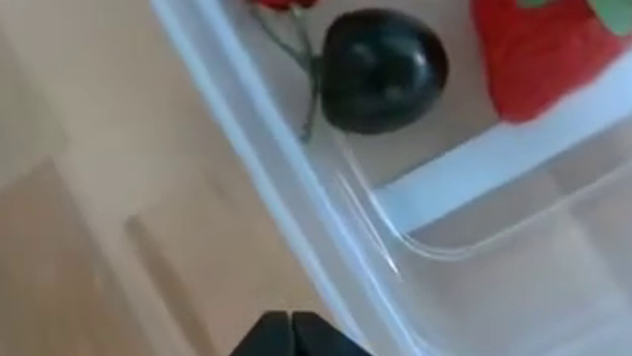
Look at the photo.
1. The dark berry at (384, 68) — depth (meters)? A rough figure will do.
It's roughly 0.13 meters from the lens.
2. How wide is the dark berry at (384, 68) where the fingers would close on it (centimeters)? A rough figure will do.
roughly 3 centimeters
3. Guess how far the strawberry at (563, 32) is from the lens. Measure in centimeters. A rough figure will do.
13 centimeters from the camera.
